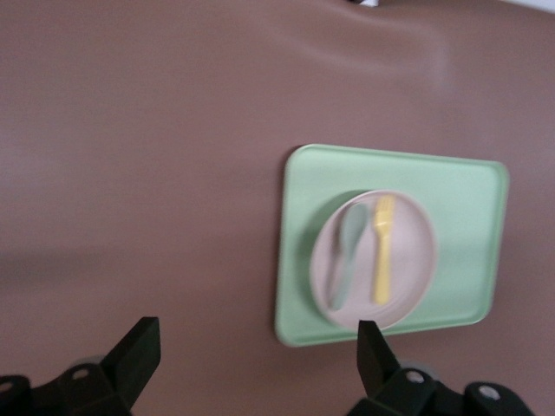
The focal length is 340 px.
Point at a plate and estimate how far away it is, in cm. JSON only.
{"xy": [413, 263], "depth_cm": 47.4}
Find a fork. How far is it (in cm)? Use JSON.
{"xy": [386, 203], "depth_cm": 44.7}
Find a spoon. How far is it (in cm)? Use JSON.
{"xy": [355, 218], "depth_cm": 43.3}
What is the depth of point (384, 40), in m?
0.438
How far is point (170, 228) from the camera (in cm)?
38.7
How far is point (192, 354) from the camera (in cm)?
41.3
